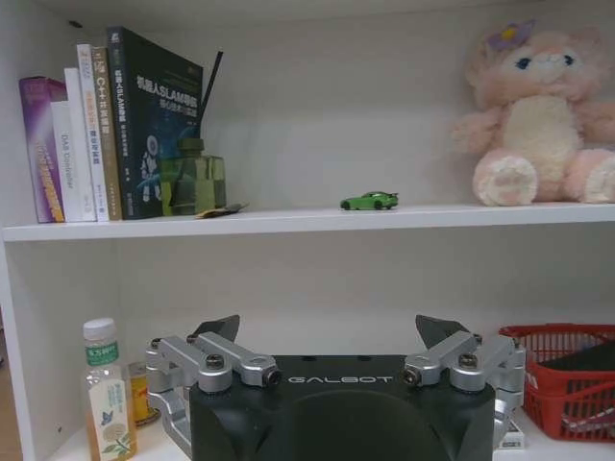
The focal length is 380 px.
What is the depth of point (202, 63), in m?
0.668
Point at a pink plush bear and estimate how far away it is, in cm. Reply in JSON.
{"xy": [534, 81], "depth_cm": 52.5}
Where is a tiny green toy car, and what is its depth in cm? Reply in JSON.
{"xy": [375, 201], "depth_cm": 50.5}
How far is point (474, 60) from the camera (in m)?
0.598
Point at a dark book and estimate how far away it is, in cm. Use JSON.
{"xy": [157, 85], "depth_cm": 56.2}
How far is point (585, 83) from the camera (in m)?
0.526
